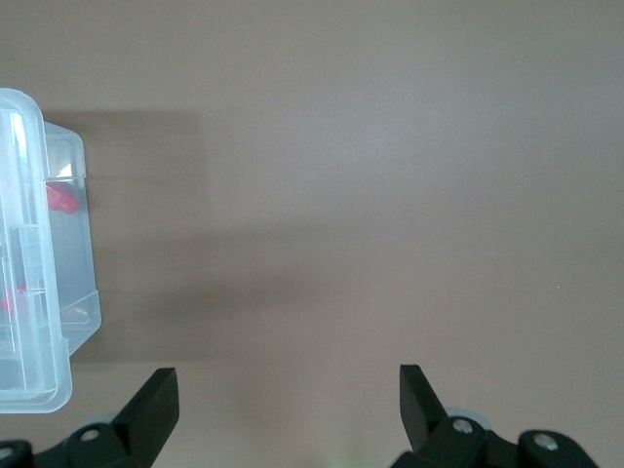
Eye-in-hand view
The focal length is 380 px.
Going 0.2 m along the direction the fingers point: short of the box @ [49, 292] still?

yes

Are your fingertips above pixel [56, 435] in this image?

yes

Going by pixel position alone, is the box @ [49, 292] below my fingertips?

no

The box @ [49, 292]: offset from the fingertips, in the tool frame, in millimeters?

320 left; 48 down; 306 forward

